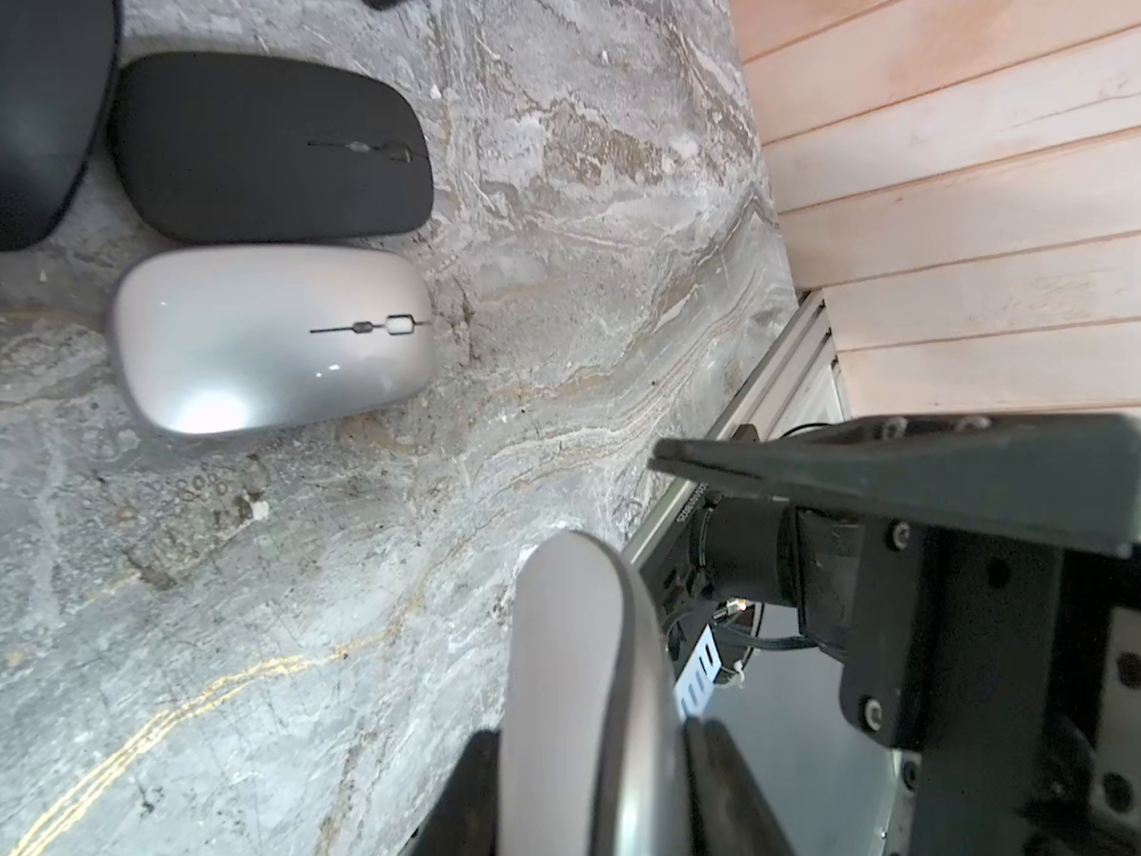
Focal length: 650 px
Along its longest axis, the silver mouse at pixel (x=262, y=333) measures 4.1 inches.
